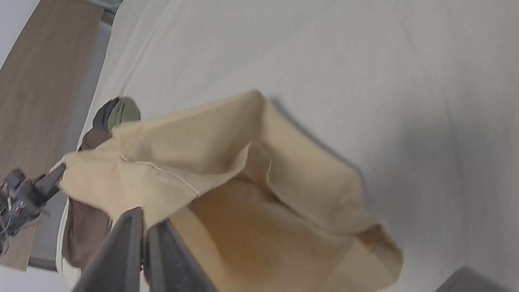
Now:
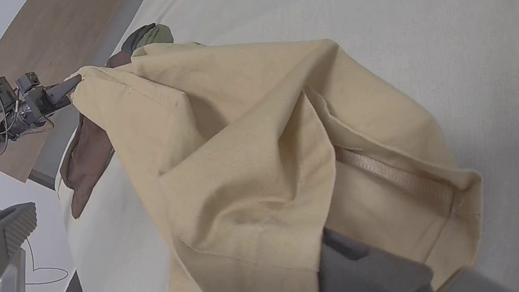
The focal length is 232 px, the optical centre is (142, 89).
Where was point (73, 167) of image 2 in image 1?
[75, 248]
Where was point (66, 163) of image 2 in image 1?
[66, 245]
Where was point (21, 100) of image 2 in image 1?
[13, 197]
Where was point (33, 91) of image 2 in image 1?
[22, 186]
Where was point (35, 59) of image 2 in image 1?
[9, 147]
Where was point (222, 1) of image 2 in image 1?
[175, 72]
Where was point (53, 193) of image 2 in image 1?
[57, 275]
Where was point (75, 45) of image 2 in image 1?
[45, 126]
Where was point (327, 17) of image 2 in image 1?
[263, 82]
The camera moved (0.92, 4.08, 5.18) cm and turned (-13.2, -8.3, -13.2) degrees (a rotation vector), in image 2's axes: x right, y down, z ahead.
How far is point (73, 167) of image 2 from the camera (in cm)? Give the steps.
Same point in image 1: (75, 248)
Lens distortion: too large to triangulate
Depth by eye: about 57.3 cm
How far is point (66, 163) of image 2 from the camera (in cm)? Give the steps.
Same point in image 1: (66, 245)
Lens distortion: too large to triangulate
Depth by eye: about 61.1 cm
